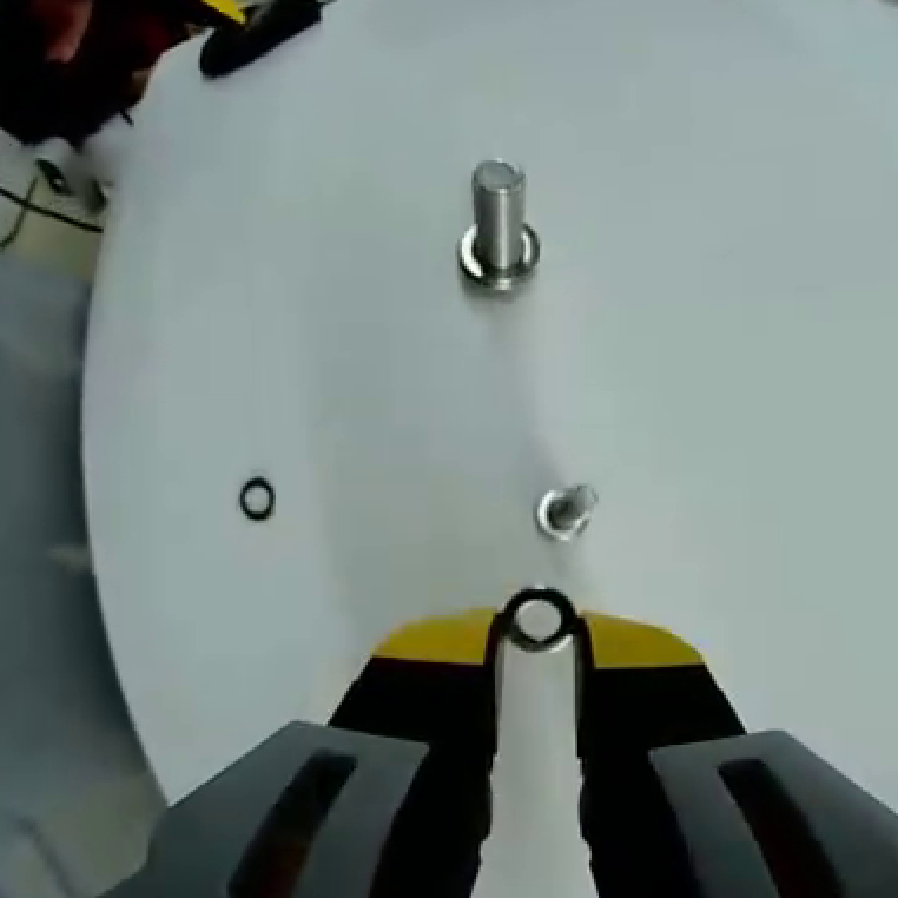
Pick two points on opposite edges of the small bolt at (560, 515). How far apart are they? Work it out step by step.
Real size ≈ 2.4 cm
Opposite edges: (550, 538), (577, 483)
Size in pixels = √((577 - 550)² + (538 - 483)²) = 61 px
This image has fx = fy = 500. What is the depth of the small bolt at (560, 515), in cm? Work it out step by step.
Distance = focal length × real size / size in pixels = 500 × 2.4 / 61 = 19.7 cm
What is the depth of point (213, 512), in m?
0.190
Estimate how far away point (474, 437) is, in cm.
20.3
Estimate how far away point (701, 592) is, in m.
0.185
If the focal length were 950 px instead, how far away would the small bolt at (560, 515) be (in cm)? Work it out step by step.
Distance = focal length × real size / size in pixels = 950 × 2.4 / 61 = 37.4 cm
